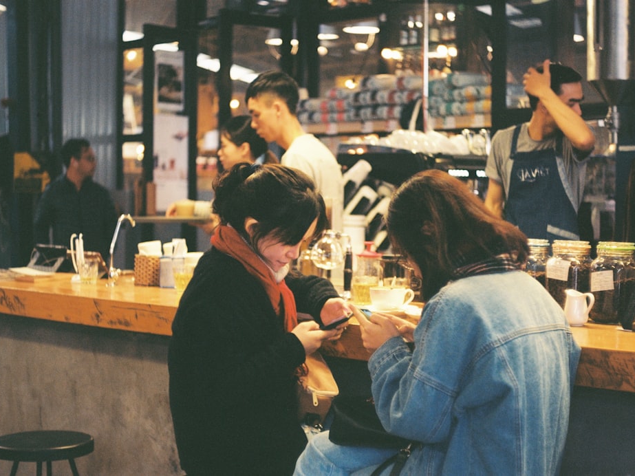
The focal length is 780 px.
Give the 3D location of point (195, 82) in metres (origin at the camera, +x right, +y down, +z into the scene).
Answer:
(-1.07, -1.37, 6.90)

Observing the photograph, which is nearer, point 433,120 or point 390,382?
point 390,382

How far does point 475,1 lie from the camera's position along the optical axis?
18.8ft

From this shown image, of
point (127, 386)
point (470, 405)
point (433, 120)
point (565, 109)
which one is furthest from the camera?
point (433, 120)

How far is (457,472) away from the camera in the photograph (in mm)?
1648

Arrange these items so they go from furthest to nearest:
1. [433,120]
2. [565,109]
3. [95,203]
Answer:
[95,203] > [433,120] > [565,109]

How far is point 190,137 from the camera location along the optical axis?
685cm

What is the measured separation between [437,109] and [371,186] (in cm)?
109

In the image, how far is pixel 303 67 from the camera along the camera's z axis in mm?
6825

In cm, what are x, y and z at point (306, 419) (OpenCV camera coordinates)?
(-3, 54, 233)

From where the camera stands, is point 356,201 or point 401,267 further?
point 356,201

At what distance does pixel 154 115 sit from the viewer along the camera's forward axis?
6.81 meters

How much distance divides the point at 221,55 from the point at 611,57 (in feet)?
11.2

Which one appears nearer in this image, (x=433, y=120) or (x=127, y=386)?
(x=127, y=386)

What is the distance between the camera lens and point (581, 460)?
2.06 m

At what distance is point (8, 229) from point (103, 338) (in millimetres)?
5076

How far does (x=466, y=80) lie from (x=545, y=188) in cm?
157

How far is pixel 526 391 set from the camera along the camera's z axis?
1603 mm

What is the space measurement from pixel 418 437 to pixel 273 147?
5.60 metres

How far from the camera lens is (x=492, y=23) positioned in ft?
18.1

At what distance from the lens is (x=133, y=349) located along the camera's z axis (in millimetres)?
3040

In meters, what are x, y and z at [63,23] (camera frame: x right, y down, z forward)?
(-2.45, -2.07, 7.57)

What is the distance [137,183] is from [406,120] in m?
2.88
